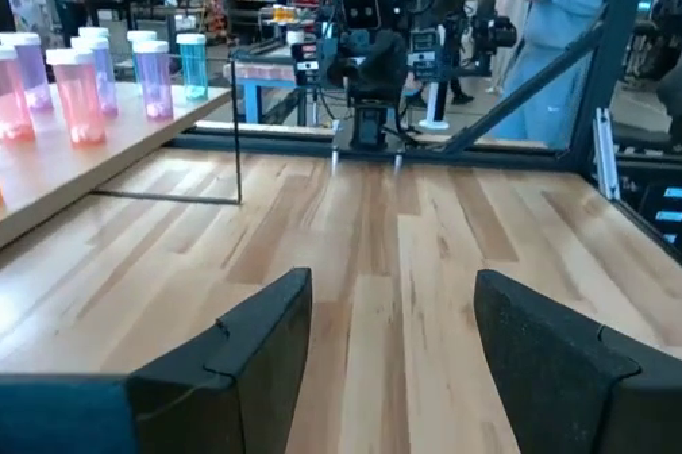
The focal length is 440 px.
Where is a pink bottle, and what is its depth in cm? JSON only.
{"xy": [72, 61], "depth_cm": 28.6}
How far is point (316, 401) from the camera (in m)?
0.304
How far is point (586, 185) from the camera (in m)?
0.701
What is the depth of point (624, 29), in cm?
64.6
